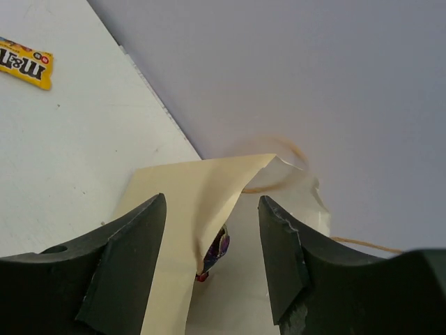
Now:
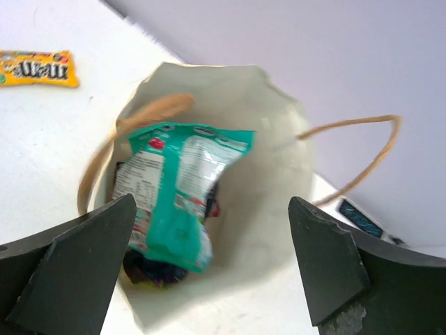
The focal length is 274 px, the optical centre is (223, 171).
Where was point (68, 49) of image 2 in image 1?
[52, 53]
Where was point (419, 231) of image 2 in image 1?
hidden
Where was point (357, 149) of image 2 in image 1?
hidden
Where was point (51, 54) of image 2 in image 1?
[31, 51]
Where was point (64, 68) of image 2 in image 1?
[41, 68]
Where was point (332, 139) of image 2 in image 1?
hidden
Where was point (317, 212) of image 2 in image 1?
on the gripper
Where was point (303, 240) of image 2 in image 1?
on the gripper
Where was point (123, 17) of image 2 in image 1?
[118, 44]
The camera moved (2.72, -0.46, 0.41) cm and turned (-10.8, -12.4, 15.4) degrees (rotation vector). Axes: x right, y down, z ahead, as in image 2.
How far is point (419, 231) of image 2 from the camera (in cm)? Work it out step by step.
In image 1: hidden, so can't triangulate
Estimated depth ~ 50.2 cm
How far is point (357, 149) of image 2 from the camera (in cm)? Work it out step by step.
In image 1: hidden, so can't triangulate
Estimated depth ~ 44.7 cm
